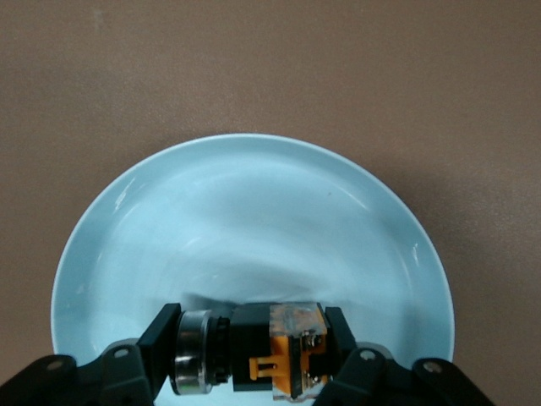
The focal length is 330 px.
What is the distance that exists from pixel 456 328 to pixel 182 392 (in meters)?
0.135

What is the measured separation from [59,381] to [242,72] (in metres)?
0.137

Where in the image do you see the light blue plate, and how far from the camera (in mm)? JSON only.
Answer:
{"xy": [254, 212], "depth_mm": 156}

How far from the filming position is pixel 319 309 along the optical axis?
0.148m

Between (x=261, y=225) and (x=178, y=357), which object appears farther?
(x=261, y=225)

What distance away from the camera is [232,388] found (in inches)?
6.69

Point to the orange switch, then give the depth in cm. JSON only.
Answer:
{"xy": [279, 350], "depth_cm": 12.7}

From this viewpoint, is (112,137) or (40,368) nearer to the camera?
(40,368)

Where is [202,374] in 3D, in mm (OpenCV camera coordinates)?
(-28, 66, 129)

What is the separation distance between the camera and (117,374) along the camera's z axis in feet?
0.326

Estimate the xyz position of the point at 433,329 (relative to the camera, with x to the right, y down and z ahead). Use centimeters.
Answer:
(7.4, 5.7, 15.0)

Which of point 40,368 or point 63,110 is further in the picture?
point 63,110

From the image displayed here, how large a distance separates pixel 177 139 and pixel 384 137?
9.9 cm

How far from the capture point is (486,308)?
0.163 meters

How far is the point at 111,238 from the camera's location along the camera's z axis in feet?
0.507

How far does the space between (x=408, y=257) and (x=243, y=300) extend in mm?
82

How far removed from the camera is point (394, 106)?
0.499 feet

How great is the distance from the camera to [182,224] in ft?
0.519

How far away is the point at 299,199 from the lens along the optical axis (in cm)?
15.4
